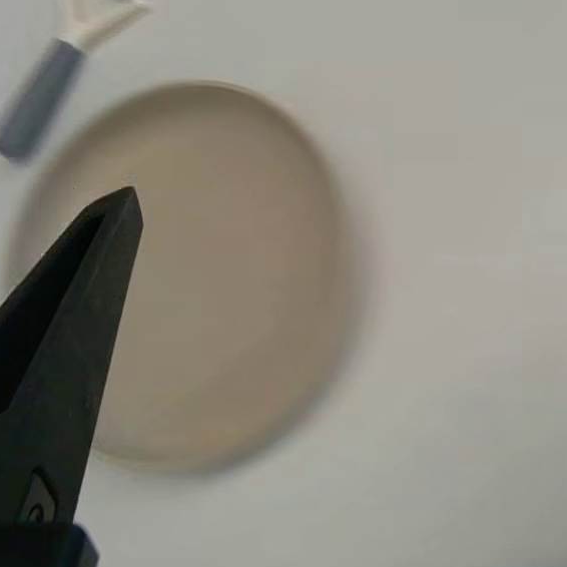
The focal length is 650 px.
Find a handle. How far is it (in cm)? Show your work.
Pixel: (20, 132)
Endpoints: (5, 157), (72, 45)
Size in the image = √((72 - 5)² + (157 - 45)²) = 131 px
Actual size ≈ 8.6 cm
Distance = focal length · actual size / size in the image = 650 · 8.6 / 131 = 42.7 cm
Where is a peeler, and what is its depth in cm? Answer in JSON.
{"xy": [86, 27], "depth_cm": 44.1}
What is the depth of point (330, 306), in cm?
34.0
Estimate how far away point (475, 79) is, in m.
0.351
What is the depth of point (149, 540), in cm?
34.4
